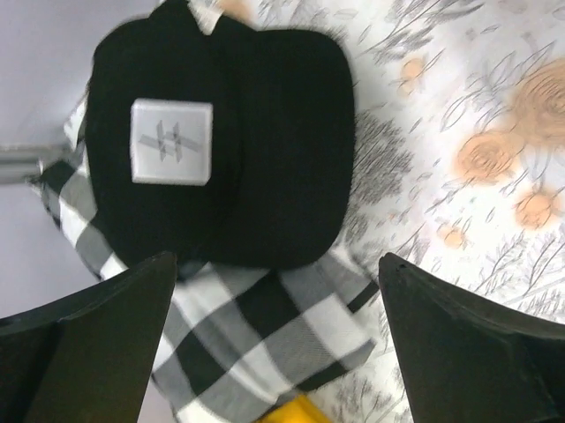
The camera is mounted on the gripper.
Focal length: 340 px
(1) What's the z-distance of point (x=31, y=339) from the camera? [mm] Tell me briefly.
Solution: Roughly 64 mm.
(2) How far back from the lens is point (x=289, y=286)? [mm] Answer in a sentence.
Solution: It's about 238 mm away.
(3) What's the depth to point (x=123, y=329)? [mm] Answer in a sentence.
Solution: I'd say 101 mm.
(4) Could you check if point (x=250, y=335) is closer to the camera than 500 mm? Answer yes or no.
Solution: Yes
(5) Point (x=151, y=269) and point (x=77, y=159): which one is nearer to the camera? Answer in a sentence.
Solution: That's point (x=151, y=269).
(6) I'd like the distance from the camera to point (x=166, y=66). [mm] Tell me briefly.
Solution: Depth: 215 mm.
